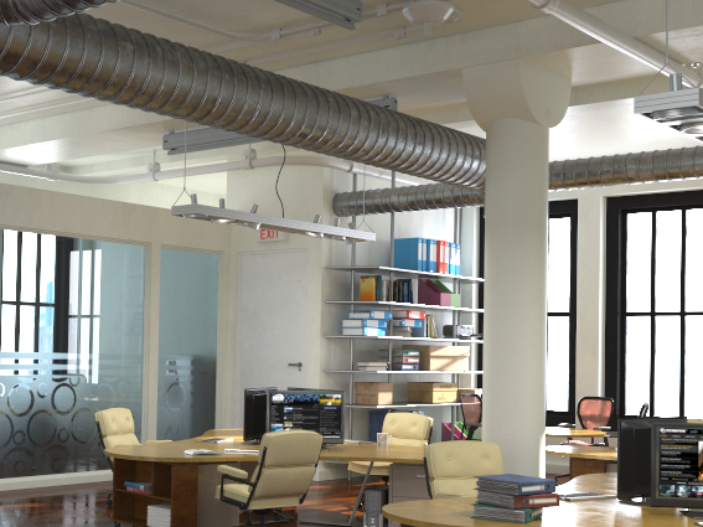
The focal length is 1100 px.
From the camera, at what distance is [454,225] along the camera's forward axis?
16601 mm

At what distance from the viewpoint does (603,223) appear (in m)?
16.6

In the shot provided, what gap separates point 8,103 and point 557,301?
1333cm

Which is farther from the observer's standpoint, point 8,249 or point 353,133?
point 8,249

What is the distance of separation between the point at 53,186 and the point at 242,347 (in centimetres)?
402

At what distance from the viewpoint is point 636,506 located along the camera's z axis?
738 centimetres

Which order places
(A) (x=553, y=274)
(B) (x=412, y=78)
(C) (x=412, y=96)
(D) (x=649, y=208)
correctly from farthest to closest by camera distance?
(A) (x=553, y=274) > (D) (x=649, y=208) > (C) (x=412, y=96) > (B) (x=412, y=78)

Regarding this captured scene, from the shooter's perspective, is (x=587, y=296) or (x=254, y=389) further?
(x=587, y=296)

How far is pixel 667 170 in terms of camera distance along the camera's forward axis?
11.8 metres

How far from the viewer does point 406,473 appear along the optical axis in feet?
33.8

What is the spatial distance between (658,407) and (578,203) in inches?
277

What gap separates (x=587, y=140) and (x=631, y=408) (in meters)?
8.77

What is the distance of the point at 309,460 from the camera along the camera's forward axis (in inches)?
360

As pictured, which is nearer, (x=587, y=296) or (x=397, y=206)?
(x=397, y=206)

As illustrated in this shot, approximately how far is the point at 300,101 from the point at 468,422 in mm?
7625

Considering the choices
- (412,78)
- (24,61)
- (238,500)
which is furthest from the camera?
(412,78)

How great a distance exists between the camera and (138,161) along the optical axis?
15777 millimetres

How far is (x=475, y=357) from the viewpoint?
17.5 metres

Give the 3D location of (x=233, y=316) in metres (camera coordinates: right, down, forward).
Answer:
(-1.63, 0.74, 15.29)

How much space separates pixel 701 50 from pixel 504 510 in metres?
4.79

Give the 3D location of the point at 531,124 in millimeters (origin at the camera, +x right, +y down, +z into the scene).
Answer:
(1483, -1175, 9963)

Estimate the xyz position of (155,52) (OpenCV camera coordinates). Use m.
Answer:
(-1.30, -1.42, 7.34)

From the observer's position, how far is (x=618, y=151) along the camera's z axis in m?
15.9
